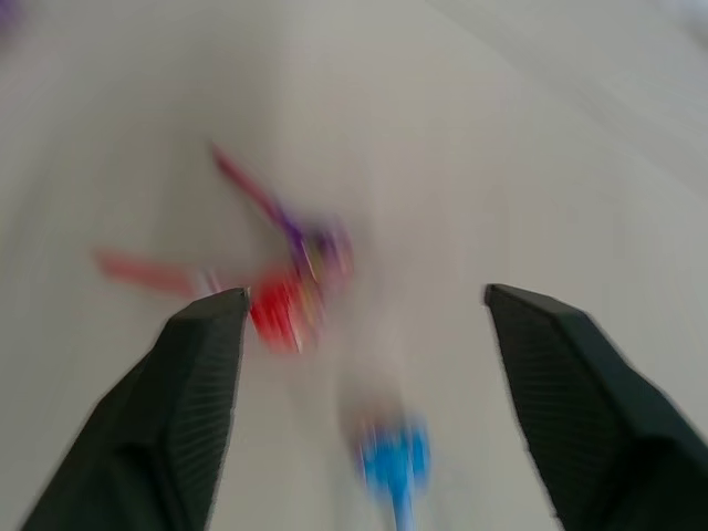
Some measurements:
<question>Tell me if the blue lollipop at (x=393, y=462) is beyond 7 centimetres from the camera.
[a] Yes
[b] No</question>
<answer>[a] Yes</answer>
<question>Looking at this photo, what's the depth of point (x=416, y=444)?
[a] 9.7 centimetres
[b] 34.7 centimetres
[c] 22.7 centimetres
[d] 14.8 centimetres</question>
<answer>[d] 14.8 centimetres</answer>
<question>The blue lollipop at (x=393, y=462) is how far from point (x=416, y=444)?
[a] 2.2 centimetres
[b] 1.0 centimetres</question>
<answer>[b] 1.0 centimetres</answer>
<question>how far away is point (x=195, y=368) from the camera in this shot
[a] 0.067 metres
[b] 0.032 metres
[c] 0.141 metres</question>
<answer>[a] 0.067 metres</answer>
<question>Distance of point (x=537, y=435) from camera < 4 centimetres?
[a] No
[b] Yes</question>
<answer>[a] No</answer>
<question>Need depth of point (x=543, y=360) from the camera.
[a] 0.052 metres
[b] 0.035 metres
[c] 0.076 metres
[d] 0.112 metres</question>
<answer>[c] 0.076 metres</answer>
